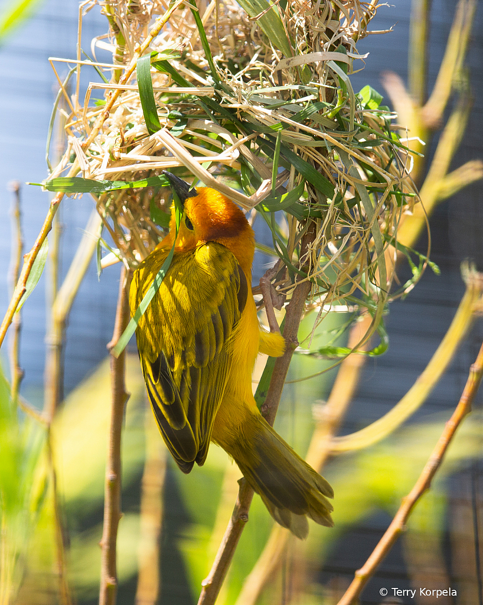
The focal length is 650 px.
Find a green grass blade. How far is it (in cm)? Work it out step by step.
Position in the image: (98, 184)
Edges: (27, 183), (169, 182)
Apparent size = √((169 - 27)² + (183 - 182)²) = 142 px
True size ≈ 4.6 cm
Depth = focal length · true size / apparent size = 650 · 4.6 / 142 = 21.1 cm
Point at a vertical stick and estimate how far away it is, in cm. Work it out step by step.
Position in the image: (13, 277)
Edges: (15, 404), (17, 181)
Apparent size = √((17 - 15)² + (404 - 181)²) = 223 px
True size ≈ 9.3 cm
Depth = focal length · true size / apparent size = 650 · 9.3 / 223 = 27.1 cm
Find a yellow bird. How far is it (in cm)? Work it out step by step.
Position in the image: (217, 356)
Edges: (166, 172), (296, 534)
Apparent size = √((296 - 166)² + (534 - 172)²) = 385 px
True size ≈ 14.4 cm
Depth = focal length · true size / apparent size = 650 · 14.4 / 385 = 24.3 cm
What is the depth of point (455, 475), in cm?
30.1
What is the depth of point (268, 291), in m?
0.258
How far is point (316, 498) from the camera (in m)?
0.243
